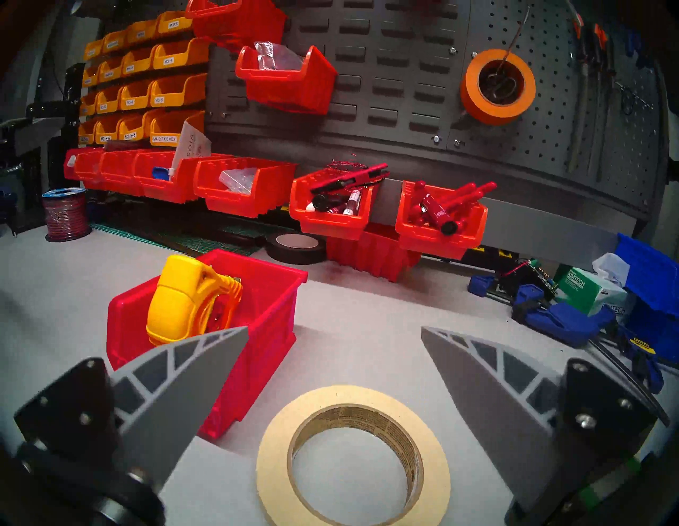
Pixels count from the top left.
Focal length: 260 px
Prompt: I need to know: is the yellow tape measure located at <184, 301> over 3.8 in from the camera? Answer yes or no.
Response: yes

Prompt: What's the depth to the point at <167, 144>? Answer in a sentence.
Response: The distance from the camera to the point at <167, 144> is 18.1 in.

Prompt: Compare the point at <199, 201> with the cream masking-tape roll located at <352, 394>: which one is closer to the camera? Answer in a sentence.
Response: Comparing the point at <199, 201> with the cream masking-tape roll located at <352, 394>, the nearer to the camera is the cream masking-tape roll located at <352, 394>.

Prompt: the red storage box located at <257, 349> or the point at <101, 131> nearer to camera
Answer in a sentence.
Response: Of the red storage box located at <257, 349> and the point at <101, 131>, the lower depth value goes to the red storage box located at <257, 349>.

Prompt: Which is closer: the point at <370, 181>, the point at <392, 90>? Answer in a sentence.
Response: In the comparison between the point at <370, 181> and the point at <392, 90>, the closer to the camera is the point at <370, 181>.

Prompt: Measure the straight-line distance from the red storage box located at <257, 349> to the cream masking-tape roll located at <352, 394>. Answer in a sentence.
Response: The red storage box located at <257, 349> and the cream masking-tape roll located at <352, 394> sit about 3.0 in from each other.

Prompt: How far away from the viewer does the point at <560, 312> sit? Answer in a sentence.
Response: The depth of the point at <560, 312> is 13.0 in.

